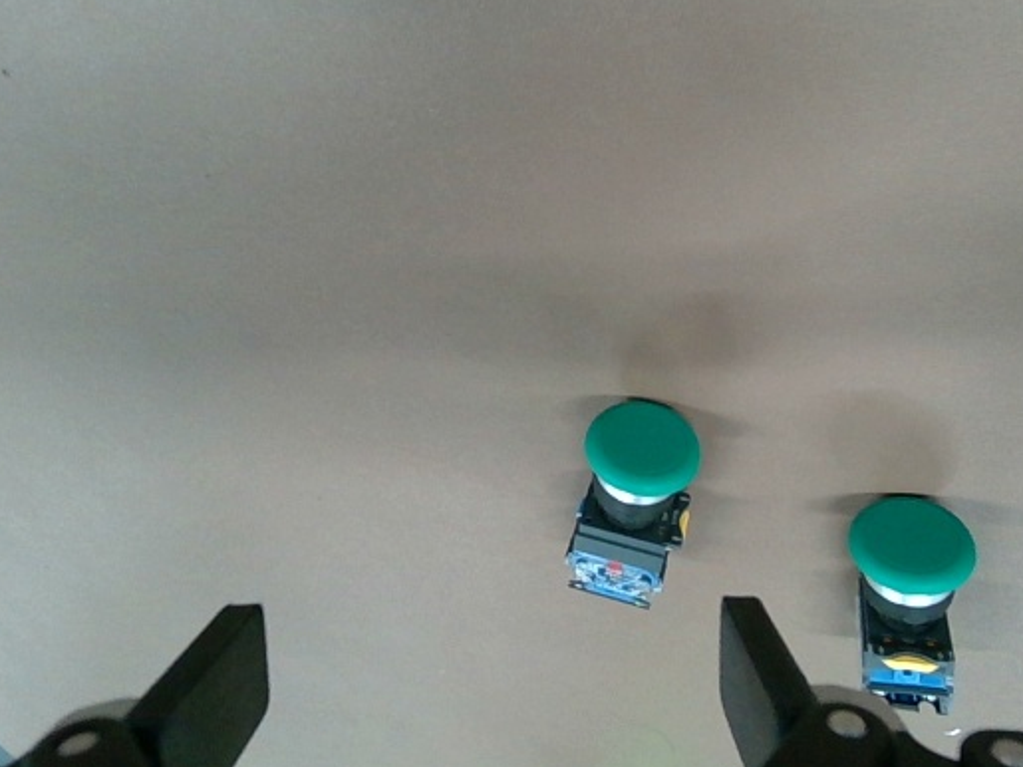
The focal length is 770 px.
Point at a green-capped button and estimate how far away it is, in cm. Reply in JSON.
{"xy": [912, 547], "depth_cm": 24.8}
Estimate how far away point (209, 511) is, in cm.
38.0
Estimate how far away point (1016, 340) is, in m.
0.221
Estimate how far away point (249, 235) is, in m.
0.270
